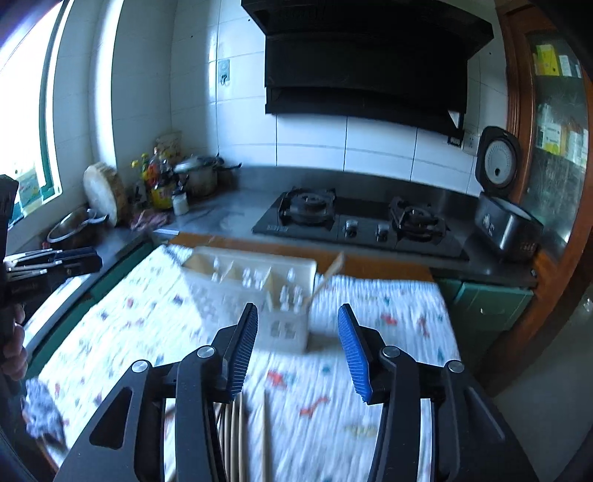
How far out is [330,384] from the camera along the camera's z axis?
298 mm

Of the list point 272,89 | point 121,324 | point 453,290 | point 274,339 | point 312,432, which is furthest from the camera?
point 272,89

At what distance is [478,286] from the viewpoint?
1.829 feet

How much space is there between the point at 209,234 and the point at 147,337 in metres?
0.436

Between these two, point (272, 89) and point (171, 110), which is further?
point (171, 110)

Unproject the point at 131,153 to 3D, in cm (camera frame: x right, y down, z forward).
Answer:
(-80.7, -48.9, 83.2)

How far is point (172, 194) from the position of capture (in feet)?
2.745

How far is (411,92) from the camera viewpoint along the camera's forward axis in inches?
26.53

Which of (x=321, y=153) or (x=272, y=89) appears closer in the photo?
(x=272, y=89)

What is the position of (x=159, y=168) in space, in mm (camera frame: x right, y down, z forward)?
(-604, -371, 834)

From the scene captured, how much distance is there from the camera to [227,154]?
43.19 inches

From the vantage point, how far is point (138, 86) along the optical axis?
70.3 cm

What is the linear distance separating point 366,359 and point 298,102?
1.034 m

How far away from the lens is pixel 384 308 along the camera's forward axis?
1.419ft

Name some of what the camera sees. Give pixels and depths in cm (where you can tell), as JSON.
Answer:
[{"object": "wooden-handled utensil", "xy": [328, 276]}, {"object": "white caddy", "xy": [259, 293], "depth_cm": 27.8}]

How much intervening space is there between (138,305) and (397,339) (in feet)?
1.783

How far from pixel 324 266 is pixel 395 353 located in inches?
19.41

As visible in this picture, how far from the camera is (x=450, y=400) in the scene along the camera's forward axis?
0.158 ft
